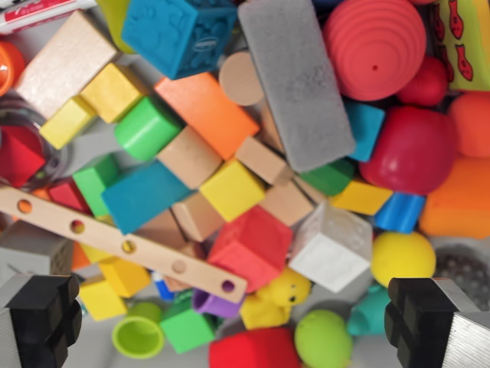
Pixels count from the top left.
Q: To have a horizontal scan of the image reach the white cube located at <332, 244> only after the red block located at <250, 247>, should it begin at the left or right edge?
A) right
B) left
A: B)
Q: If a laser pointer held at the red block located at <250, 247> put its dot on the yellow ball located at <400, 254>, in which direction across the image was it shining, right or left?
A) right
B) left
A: A)
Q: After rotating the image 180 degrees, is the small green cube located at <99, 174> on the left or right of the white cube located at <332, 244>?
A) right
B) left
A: A)
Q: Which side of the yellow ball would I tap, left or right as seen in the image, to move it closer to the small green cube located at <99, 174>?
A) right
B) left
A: A)
